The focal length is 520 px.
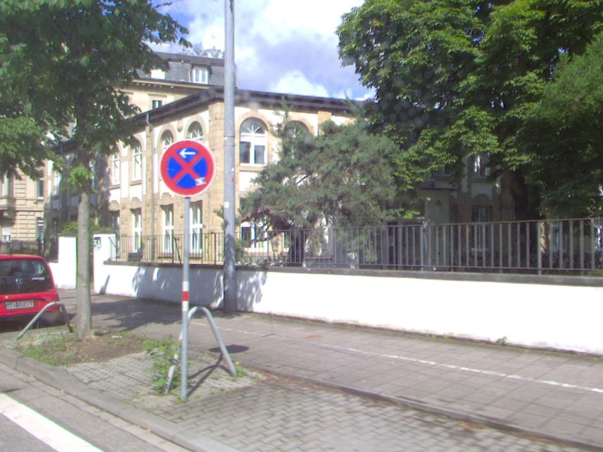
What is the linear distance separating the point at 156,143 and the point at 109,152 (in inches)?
758

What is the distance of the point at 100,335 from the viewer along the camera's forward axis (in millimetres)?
8042

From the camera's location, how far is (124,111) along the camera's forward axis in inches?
330

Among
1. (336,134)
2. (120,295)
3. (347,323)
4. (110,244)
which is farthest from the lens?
(336,134)

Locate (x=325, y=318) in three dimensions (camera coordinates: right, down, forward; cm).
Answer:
(45, 168, 986)

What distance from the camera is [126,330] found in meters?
9.15

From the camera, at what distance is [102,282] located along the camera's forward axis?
16.5 meters

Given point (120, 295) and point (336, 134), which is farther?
point (336, 134)

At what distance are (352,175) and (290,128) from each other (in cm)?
274

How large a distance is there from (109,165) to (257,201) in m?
17.6

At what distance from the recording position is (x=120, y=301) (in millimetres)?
14070

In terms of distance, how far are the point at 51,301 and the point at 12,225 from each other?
4092 cm

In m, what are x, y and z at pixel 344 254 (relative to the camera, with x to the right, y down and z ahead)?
(1.80, 1.15, 22.11)

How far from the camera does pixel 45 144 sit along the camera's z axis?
19470 millimetres

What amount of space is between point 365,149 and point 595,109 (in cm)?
651

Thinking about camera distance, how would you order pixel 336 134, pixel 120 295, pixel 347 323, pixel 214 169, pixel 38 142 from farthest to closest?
pixel 38 142
pixel 336 134
pixel 120 295
pixel 347 323
pixel 214 169

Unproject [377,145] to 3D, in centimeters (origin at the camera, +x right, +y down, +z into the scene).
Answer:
(240, -241, 1644)

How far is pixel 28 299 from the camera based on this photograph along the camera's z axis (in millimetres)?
10390

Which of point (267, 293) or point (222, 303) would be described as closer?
point (267, 293)

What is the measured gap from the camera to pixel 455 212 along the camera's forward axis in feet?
86.4

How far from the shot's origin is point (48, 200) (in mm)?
36667

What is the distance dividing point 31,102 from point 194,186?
12.9 feet

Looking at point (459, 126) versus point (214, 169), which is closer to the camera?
point (214, 169)
